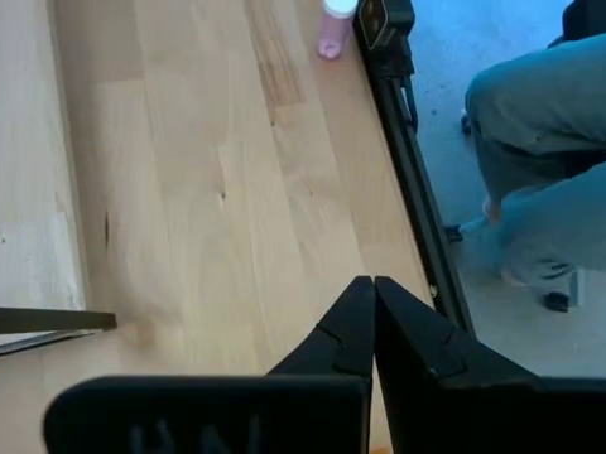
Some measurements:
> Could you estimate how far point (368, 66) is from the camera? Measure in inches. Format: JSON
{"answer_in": 14.9}
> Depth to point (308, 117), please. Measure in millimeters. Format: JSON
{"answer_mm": 357}
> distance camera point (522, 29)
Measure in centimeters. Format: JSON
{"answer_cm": 144.2}
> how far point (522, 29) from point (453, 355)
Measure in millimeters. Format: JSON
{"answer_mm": 1752}
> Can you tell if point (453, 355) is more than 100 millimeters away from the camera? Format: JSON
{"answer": false}
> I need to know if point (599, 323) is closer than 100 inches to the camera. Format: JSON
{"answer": true}
